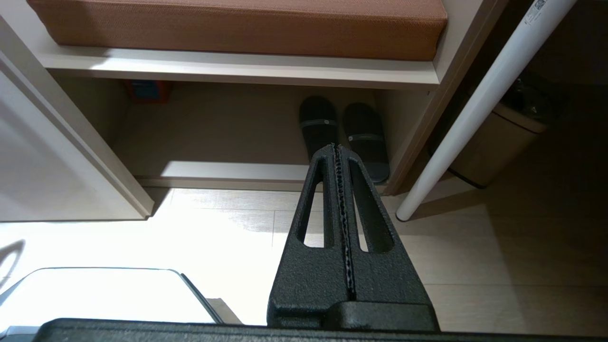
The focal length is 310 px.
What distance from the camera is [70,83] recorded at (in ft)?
2.185

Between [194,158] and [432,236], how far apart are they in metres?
0.676

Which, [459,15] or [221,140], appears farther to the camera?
[221,140]

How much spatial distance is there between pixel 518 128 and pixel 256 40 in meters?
0.609

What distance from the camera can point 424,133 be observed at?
24.90 inches

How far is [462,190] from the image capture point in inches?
34.65

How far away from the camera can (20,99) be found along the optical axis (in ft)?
1.458

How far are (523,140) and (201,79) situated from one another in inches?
28.23

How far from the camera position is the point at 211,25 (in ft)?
1.643

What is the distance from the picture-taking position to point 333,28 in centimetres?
50.2

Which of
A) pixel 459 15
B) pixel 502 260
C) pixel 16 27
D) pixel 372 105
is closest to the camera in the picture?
pixel 459 15

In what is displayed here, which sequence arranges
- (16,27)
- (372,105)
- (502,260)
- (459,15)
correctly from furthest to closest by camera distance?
(372,105) > (502,260) > (16,27) > (459,15)

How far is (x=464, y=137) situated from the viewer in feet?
1.726

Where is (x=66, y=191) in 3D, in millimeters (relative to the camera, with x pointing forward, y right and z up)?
(670, -523, -41)

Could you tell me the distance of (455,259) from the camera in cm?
77.9

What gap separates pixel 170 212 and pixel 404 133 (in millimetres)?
634

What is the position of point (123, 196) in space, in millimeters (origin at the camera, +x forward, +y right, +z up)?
(698, -413, -56)

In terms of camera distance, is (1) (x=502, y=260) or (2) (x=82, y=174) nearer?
(2) (x=82, y=174)

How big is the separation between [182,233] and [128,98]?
1.468 ft

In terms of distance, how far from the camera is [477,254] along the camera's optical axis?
786mm

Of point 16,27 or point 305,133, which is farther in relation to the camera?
point 305,133

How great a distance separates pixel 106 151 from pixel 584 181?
127.9 centimetres

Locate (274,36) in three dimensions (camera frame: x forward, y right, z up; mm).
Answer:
(515, -50, 229)
